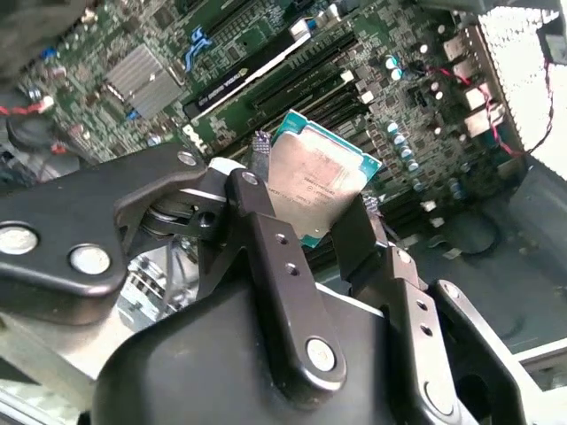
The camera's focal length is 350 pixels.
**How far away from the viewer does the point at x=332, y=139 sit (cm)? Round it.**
Roughly 14 centimetres.

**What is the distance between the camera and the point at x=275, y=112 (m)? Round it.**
It's 0.28 metres away.

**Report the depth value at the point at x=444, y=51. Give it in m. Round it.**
About 0.25 metres.

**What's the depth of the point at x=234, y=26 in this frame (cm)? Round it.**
Close to 25 centimetres.

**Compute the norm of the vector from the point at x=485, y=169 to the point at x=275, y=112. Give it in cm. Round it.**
Around 19 centimetres.

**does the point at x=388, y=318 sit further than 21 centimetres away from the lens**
no

